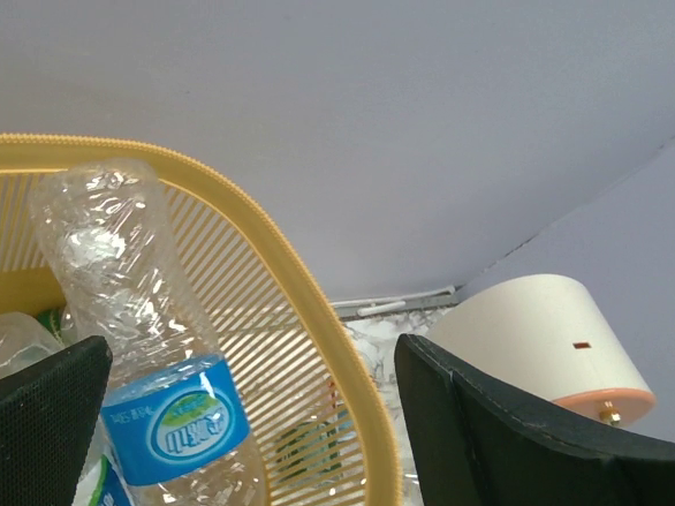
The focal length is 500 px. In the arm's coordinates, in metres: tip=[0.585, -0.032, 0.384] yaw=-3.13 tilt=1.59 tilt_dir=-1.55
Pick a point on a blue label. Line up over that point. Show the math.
Blue label: pixel (177, 427)
Going straight down, the gripper lands at: (136, 458)
Gap right in the picture: about 0.011 m
Gap up in the picture: about 0.011 m
Picture right, in the arm's axes = (cos(yaw), sin(yaw)) = (cos(-3.13), sin(-3.13)) = (-1.000, -0.012)
Picture up, in the arm's axes = (-sin(yaw), cos(yaw)) = (0.012, -1.000)
Move = gap right * picture right + gap up * picture up = 0.011 * (-1.000, -0.012) + 0.011 * (0.012, -1.000) = (-0.011, -0.011) m
New position = tip + move = (0.585, -0.032) + (-0.011, -0.011) = (0.574, -0.043) m
Length of the move = sqrt((-0.011)^2 + (-0.011)^2) = 0.016 m
Lined up before the move (within 0.02 m)? 0.016 < 0.02, so yes
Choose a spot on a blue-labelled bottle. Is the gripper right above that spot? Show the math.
Blue-labelled bottle: pixel (190, 466)
Going straight down, the gripper lands at: (136, 458)
Gap right in the picture: about 0.022 m
Gap up in the picture: about -0.002 m
Picture right, in the arm's axes = (cos(yaw), sin(yaw)) = (cos(-3.13), sin(-3.13)) = (-1.000, -0.012)
Picture up, in the arm's axes = (-sin(yaw), cos(yaw)) = (0.012, -1.000)
Move = gap right * picture right + gap up * picture up = 0.022 * (-1.000, -0.012) + (-0.002) * (0.012, -1.000) = (-0.022, 0.002) m
New position = tip + move = (0.585, -0.032) + (-0.022, 0.002) = (0.563, -0.030) m
Length of the move = sqrt((-0.022)^2 + 0.002^2) = 0.022 m
Lined up (within 0.02 m)? 0.022 >= 0.02, so no
